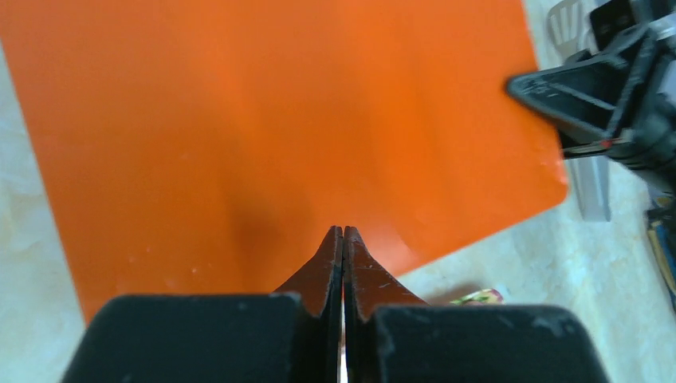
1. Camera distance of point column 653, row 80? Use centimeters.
25.4
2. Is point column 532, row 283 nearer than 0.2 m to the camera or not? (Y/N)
N
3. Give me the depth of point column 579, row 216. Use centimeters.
44.4
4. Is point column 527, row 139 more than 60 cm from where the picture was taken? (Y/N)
N
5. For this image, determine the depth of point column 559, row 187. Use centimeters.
27.3
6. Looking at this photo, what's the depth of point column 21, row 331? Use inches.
7.1
